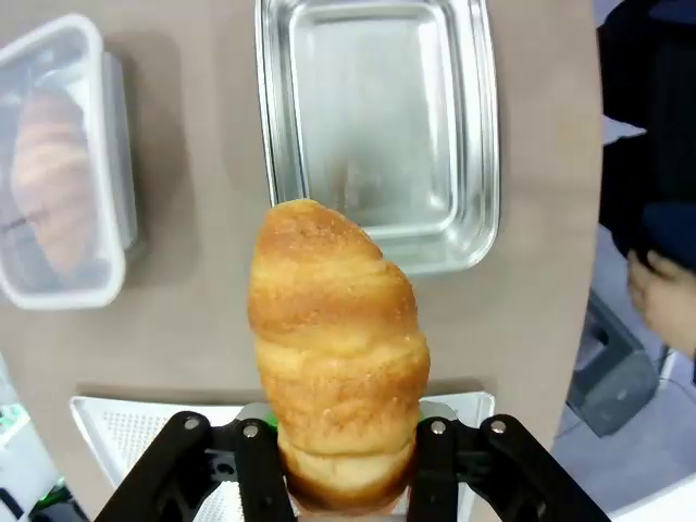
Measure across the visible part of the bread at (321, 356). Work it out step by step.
True size ≈ 4.3 cm
Edge pixels: (260, 372), (421, 332)
Size in the image = sqrt((421 - 260)^2 + (372 - 332)^2) = 166 px
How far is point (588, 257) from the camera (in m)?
0.28
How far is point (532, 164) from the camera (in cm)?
25.7
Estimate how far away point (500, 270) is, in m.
0.28
